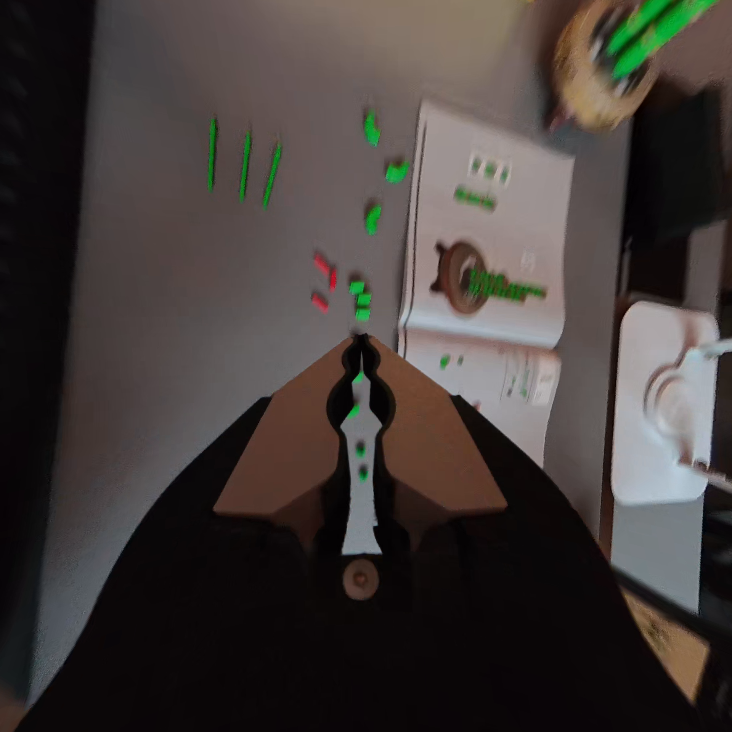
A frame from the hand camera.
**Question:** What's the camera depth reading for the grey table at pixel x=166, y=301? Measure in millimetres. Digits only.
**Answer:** 224

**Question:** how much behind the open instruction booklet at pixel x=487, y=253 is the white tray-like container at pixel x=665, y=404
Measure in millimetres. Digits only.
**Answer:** 61

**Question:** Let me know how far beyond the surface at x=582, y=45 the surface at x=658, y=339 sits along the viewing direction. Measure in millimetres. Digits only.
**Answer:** 105

